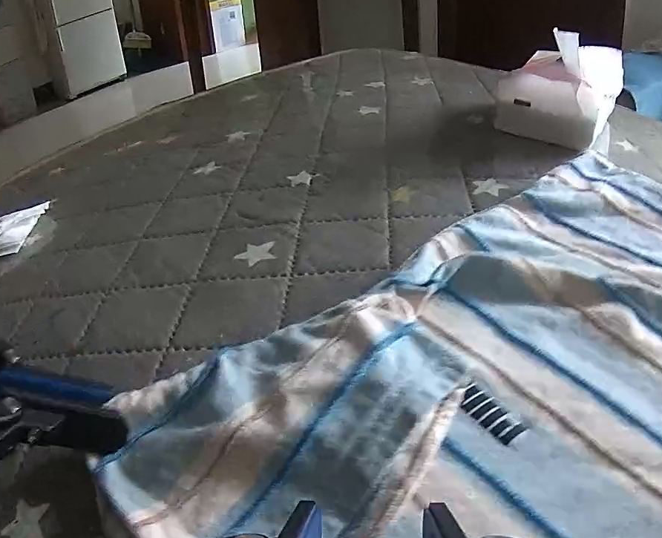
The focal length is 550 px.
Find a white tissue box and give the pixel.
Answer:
(556, 105)

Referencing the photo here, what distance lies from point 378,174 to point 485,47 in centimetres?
223.4

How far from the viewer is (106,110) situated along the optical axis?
11.424 feet

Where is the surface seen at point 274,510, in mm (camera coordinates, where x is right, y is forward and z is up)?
(-19, 169, -79)

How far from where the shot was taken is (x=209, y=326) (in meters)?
0.267

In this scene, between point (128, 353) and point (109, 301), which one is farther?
point (109, 301)

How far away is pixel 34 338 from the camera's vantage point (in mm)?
278

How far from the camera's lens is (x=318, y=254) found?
310 mm

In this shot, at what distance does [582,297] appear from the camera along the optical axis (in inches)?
10.09

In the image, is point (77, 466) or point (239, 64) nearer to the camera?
point (77, 466)

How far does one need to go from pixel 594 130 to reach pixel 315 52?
2.804 m

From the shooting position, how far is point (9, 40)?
3.444m

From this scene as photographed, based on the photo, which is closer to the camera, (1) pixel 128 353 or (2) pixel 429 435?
(2) pixel 429 435

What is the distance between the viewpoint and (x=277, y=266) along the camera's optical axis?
30.3cm

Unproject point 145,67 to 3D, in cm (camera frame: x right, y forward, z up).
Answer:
(-144.9, 399.7, 164.1)

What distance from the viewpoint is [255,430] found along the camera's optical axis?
194mm

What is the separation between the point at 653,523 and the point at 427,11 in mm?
2542

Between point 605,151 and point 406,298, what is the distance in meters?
0.282

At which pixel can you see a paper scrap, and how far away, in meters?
[2, 232], 0.372 meters
